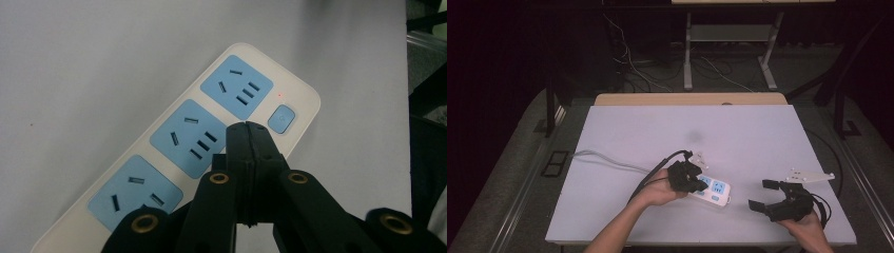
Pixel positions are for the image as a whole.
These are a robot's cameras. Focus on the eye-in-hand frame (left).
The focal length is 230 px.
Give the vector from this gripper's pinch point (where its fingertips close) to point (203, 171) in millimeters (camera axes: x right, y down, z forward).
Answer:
(-20, 16, 5)

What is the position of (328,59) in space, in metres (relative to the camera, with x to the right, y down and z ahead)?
(0.087, -0.056, 0.189)

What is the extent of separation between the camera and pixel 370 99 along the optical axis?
0.180 m

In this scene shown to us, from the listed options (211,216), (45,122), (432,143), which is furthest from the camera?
(432,143)

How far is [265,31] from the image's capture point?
19.3 cm

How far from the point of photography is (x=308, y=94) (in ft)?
0.466

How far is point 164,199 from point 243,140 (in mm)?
53

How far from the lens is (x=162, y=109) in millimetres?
159

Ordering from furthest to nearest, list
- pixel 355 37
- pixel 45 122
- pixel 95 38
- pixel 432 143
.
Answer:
pixel 432 143, pixel 355 37, pixel 95 38, pixel 45 122

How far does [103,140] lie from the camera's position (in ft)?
0.487

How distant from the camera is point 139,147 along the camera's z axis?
12.0cm

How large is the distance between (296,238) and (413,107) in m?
0.496

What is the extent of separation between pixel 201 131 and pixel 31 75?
133 millimetres

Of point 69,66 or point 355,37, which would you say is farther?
point 355,37

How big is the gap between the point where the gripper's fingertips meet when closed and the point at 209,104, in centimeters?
3.3

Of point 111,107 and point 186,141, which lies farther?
point 111,107

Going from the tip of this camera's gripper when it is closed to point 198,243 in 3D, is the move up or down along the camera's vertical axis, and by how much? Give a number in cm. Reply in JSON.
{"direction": "down", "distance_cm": 1.7}

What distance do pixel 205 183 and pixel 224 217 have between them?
15 mm

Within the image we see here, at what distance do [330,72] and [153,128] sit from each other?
14.6 centimetres

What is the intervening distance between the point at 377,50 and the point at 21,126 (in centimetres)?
27.7

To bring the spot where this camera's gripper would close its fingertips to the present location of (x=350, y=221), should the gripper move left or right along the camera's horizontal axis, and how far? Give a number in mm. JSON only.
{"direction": "right", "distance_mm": 20}

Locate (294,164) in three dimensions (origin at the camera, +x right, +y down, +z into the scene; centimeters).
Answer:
(4.8, 2.6, 15.6)

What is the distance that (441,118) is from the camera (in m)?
0.892

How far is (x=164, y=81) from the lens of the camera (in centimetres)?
16.7

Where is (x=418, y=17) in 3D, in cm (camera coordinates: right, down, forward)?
(94.5, -52.9, 110.0)

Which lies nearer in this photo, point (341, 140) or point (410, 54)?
point (341, 140)

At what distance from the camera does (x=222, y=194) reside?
0.063 metres
